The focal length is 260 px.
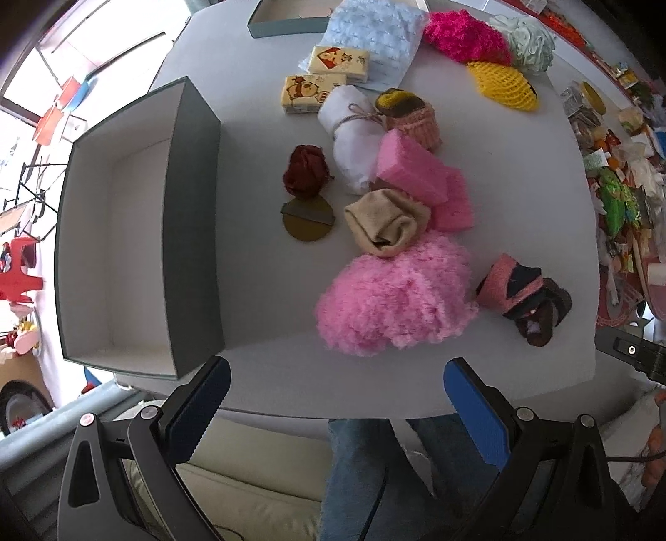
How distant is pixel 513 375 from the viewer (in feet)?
0.859

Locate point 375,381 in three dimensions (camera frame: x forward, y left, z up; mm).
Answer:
(263, -43, -105)

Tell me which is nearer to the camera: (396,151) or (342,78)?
(396,151)

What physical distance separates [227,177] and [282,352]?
0.669ft

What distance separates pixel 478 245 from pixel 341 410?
0.240m

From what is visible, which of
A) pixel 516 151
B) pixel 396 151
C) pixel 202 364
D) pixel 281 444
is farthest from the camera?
pixel 281 444

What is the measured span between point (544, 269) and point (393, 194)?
0.779 feet

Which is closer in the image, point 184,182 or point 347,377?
point 184,182

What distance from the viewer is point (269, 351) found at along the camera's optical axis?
0.266m

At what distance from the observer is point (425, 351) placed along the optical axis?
0.862 feet

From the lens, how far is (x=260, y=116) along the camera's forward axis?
246mm

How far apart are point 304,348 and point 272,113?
27.2 centimetres

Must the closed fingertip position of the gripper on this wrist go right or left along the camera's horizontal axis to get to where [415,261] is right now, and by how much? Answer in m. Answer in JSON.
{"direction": "right", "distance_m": 0.062}

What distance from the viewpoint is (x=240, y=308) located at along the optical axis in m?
0.263

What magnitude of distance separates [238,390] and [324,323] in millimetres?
153

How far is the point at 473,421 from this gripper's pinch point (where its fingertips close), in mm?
77

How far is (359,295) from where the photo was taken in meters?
0.192

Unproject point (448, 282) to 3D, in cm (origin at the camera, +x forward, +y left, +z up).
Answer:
(18.9, -8.9, 0.1)

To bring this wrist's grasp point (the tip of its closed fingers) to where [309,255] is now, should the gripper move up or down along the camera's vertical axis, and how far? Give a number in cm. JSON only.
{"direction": "up", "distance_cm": 6.4}

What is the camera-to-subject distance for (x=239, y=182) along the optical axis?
253mm

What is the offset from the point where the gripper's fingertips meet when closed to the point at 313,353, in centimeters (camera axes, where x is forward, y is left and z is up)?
(13.5, 2.3, -3.8)

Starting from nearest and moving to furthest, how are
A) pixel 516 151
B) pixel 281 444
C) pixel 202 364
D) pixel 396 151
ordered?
pixel 396 151 < pixel 202 364 < pixel 516 151 < pixel 281 444

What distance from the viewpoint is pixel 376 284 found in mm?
190

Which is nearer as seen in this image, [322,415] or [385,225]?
[385,225]

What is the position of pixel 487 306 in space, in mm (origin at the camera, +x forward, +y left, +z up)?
(236, -159, -24)

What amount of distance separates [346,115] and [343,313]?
174 millimetres

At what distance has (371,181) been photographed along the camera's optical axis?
0.209 m
